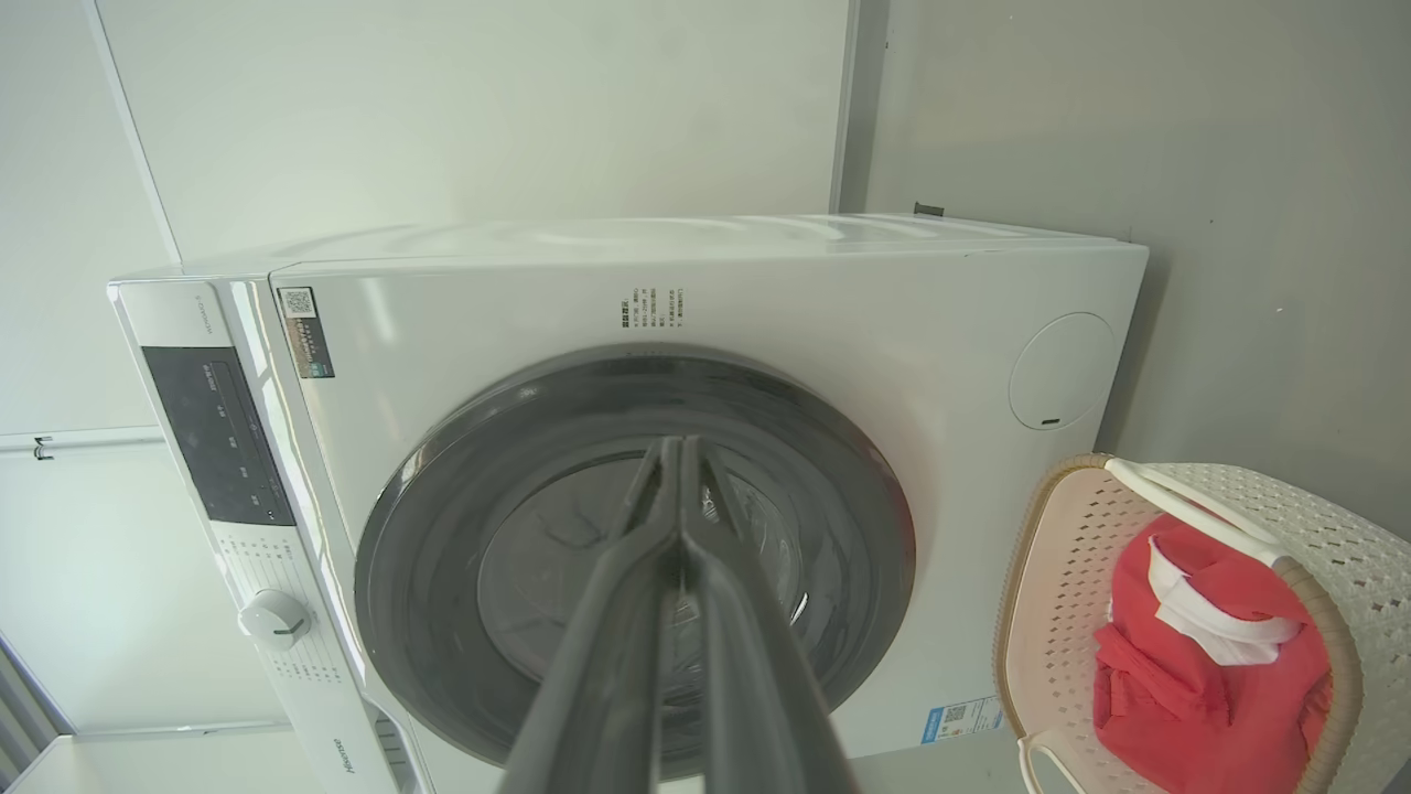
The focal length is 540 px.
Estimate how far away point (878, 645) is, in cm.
52.2
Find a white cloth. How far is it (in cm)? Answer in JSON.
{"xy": [1237, 641], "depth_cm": 32.5}
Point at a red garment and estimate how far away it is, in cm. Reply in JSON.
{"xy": [1213, 726], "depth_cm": 36.3}
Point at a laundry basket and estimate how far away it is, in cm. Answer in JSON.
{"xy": [1305, 555], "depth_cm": 27.7}
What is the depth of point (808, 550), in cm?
49.5
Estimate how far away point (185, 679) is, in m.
1.251
